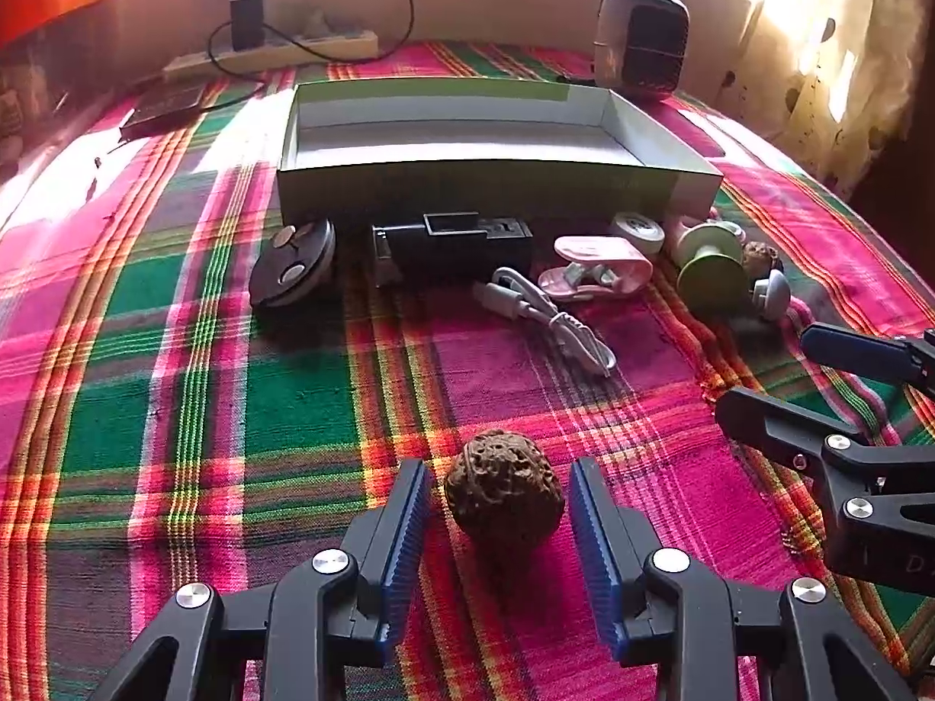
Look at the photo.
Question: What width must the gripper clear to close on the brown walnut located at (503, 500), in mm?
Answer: It measures about 27mm.

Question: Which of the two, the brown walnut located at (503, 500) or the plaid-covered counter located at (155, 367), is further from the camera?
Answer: I'd go with the plaid-covered counter.

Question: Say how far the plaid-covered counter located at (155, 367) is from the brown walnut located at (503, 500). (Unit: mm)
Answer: That's roughly 136mm.

